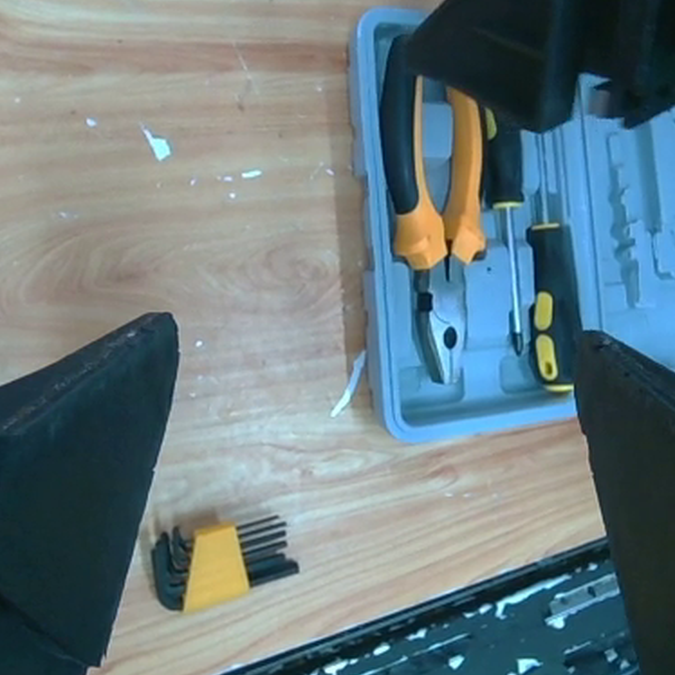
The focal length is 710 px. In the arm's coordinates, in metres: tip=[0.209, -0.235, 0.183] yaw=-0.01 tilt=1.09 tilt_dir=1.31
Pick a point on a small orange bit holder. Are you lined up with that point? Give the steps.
Small orange bit holder: at (222, 562)
Where the gripper would land, going straight down: (201, 351)
Gap right in the picture ≈ 0.012 m
Gap up in the picture ≈ -0.084 m
Picture right, in the arm's axes = (cos(yaw), sin(yaw)) = (cos(-0.01), sin(-0.01)) = (1.000, -0.010)
Picture up, in the arm's axes = (-sin(yaw), cos(yaw)) = (0.010, 1.000)
Move = gap right × picture right + gap up × picture up = 0.012 × (1.000, -0.010) + (-0.084) × (0.010, 1.000) = (0.011, -0.084) m
Goal = tip + move = (0.209, -0.235) + (0.011, -0.084) = (0.220, -0.319) m
Length of the move = √(0.011² + (-0.084)²) = 0.085 m
Lined up (within 0.02 m)? 0.085 ≥ 0.02, so no
